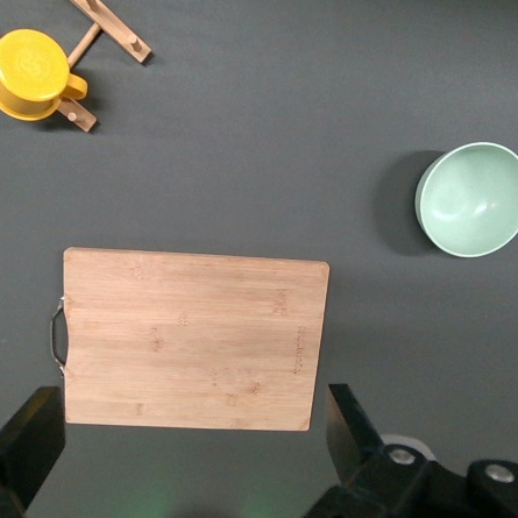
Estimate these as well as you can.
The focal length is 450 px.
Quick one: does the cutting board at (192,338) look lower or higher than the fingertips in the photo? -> Higher.
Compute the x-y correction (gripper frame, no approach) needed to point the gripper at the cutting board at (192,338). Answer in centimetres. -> 3.2 centimetres left, 9.6 centimetres down.
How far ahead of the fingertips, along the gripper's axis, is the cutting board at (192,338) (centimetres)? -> 41.0 centimetres.
